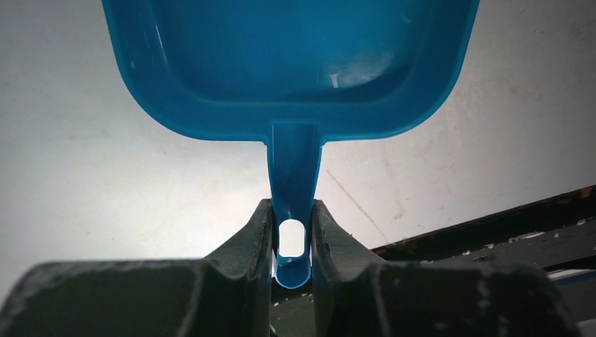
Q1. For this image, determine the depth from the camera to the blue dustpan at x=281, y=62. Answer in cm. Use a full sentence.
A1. From the viewpoint of this photo, the blue dustpan at x=281, y=62 is 12.3cm away.

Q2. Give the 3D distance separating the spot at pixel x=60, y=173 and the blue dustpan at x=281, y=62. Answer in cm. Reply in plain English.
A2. Straight-line distance, the spot at pixel x=60, y=173 to the blue dustpan at x=281, y=62: 15.1cm.

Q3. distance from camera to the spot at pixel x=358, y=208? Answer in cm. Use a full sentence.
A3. From the viewpoint of this photo, the spot at pixel x=358, y=208 is 19.9cm away.

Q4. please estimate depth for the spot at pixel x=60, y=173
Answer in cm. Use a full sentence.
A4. Looking through the camera, the spot at pixel x=60, y=173 is about 17.7cm away.

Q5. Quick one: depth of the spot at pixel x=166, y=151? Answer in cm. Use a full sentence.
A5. The estimated depth of the spot at pixel x=166, y=151 from the camera is 17.3cm.

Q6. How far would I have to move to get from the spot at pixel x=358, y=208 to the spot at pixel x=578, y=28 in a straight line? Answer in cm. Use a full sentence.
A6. The direct distance between the spot at pixel x=358, y=208 and the spot at pixel x=578, y=28 works out to 14.8cm.

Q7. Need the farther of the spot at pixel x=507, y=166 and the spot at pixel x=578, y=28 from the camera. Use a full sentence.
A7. Of the spot at pixel x=507, y=166 and the spot at pixel x=578, y=28, the one with the larger depth is the spot at pixel x=507, y=166.

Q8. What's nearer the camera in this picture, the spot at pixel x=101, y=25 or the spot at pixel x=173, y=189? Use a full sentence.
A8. Of the spot at pixel x=101, y=25 and the spot at pixel x=173, y=189, nearest the camera position is the spot at pixel x=101, y=25.

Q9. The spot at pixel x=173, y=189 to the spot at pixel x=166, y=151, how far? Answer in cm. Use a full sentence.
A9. The straight-line distance between the spot at pixel x=173, y=189 and the spot at pixel x=166, y=151 is 2.6cm.

